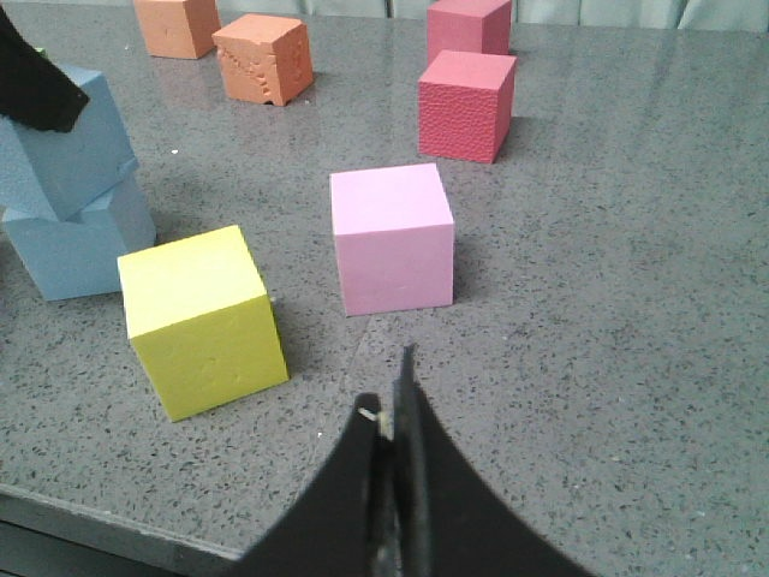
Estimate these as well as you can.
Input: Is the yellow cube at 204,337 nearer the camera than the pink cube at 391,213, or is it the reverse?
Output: Going with the yellow cube.
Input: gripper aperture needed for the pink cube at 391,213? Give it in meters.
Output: About 0.061 m, judging by the image.
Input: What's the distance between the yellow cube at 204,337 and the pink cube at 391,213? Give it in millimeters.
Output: They're about 113 mm apart.
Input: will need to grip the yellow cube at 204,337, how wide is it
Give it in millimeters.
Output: Best guess: 60 mm.
